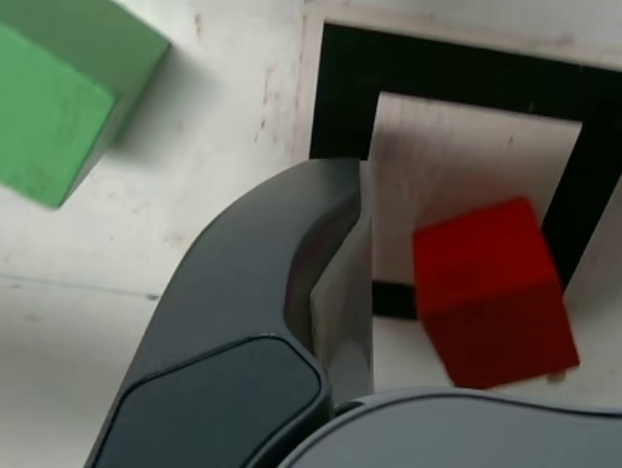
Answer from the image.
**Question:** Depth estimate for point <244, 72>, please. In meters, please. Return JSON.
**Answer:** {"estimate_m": 0.166}

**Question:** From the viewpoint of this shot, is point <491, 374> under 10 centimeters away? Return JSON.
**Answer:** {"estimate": false}

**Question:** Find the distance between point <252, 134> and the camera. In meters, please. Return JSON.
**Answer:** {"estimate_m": 0.178}

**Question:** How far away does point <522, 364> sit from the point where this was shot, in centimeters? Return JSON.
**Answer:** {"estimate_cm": 17.3}

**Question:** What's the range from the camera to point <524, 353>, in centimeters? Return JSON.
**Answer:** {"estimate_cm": 17.0}

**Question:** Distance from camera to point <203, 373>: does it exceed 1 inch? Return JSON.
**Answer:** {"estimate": true}

